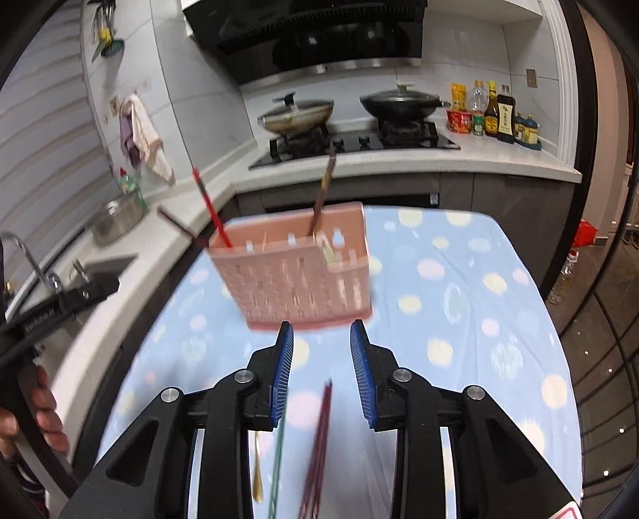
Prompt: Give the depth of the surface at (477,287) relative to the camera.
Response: 330 millimetres

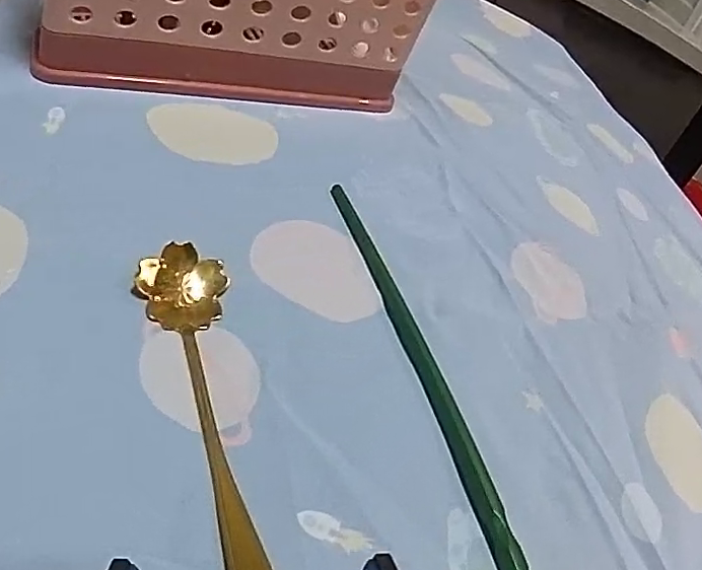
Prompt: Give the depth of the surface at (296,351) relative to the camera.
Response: 186 millimetres

